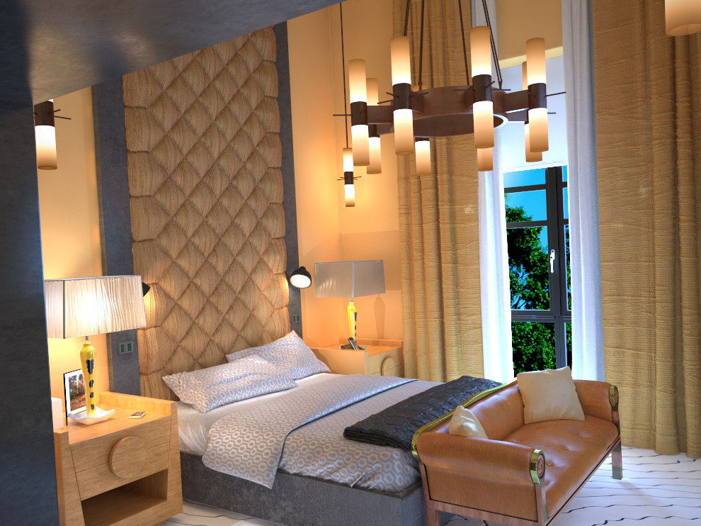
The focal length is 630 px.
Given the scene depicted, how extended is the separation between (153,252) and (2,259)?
75.7 inches

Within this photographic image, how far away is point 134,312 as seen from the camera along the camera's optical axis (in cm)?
349

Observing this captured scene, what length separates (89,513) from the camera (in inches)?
132

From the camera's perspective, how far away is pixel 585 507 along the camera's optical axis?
350 centimetres

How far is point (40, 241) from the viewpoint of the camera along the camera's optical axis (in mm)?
2388

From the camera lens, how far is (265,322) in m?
5.08

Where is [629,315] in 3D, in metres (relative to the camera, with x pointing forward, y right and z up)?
(4.50, 2.00, -0.38)

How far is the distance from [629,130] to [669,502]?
2470 millimetres

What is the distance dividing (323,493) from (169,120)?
8.85ft

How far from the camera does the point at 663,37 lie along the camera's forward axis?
4247 millimetres

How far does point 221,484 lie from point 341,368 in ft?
6.08

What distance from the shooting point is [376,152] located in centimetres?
358

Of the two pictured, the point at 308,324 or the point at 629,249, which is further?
the point at 308,324

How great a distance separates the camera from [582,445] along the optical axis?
11.2 feet

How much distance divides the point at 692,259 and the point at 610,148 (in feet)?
3.13

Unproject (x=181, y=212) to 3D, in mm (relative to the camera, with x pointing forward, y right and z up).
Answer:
(4423, -1190, 356)

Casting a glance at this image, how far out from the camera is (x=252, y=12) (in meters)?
1.59

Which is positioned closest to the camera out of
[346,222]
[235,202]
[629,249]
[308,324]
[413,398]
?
[413,398]

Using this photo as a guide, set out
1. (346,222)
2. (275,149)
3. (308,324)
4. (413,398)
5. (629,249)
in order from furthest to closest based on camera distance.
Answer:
(346,222), (308,324), (275,149), (629,249), (413,398)

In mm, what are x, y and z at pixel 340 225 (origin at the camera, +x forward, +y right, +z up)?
(6101, -100, 367)

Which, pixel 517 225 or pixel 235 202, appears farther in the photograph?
pixel 517 225

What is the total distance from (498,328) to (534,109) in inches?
97.6

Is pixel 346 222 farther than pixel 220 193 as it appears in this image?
Yes
